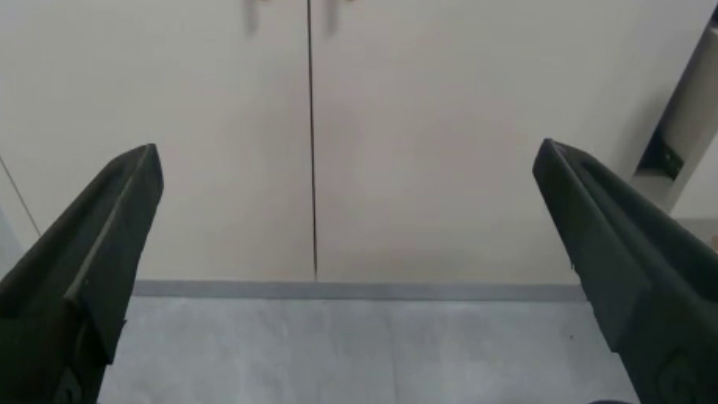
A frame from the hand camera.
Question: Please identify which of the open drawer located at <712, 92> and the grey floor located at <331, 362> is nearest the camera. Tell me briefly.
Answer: The open drawer.

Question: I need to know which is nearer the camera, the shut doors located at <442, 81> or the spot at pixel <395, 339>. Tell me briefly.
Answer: Going with the shut doors located at <442, 81>.

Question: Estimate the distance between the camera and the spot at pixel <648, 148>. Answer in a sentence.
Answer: It's roughly 65.1 cm from the lens.

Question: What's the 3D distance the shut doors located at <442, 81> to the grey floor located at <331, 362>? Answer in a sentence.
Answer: They're about 47.2 cm apart.

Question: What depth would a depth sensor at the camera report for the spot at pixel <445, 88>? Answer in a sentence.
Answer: I'd estimate 56.6 cm.

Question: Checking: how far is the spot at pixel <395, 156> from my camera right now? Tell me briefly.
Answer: Approximately 62.7 cm.

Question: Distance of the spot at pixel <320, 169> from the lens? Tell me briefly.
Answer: 63.5 cm or so.

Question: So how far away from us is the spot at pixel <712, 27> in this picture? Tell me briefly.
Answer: Roughly 55.4 cm.

